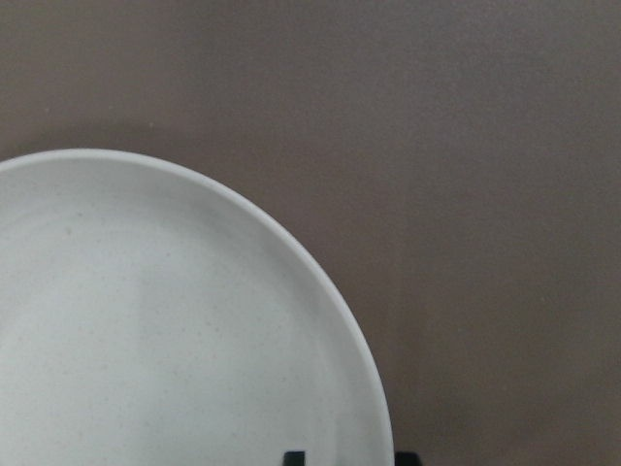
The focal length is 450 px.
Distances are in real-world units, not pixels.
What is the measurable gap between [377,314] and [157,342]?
0.082m

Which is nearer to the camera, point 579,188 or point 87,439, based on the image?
point 579,188

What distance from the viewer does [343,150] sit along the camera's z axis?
0.158m

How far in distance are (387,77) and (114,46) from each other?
0.101 metres

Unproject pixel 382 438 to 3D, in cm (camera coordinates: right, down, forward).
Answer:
(2.2, 6.3, 13.7)

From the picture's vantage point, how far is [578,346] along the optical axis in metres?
0.153

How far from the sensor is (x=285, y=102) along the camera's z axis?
15.9 cm

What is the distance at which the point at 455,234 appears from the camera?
15.5 centimetres

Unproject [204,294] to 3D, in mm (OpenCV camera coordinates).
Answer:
(-39, 23, 164)

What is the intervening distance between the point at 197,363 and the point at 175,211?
57 mm

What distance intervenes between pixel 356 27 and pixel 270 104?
0.039 meters

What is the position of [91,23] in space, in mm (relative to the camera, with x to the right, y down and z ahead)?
(-82, -77, 166)

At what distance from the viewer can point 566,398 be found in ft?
0.509

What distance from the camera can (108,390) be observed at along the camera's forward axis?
0.561ft

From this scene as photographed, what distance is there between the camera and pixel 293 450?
0.162 m

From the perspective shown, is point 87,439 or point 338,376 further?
point 87,439

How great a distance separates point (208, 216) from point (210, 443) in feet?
0.279

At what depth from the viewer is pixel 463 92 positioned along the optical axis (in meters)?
0.151

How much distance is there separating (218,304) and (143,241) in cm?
3.6

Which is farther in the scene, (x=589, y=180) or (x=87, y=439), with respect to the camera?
(x=87, y=439)

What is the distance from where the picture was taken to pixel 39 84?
6.72 inches
